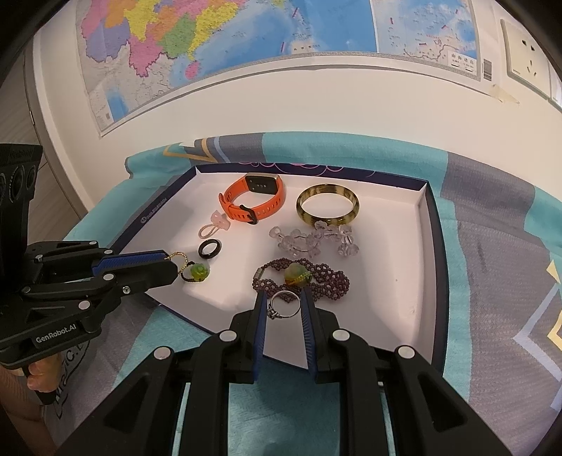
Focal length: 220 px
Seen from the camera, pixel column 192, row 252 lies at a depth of 0.20 m.
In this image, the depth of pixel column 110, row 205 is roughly 0.34 m.
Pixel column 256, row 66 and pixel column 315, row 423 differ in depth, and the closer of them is pixel column 315, row 423.
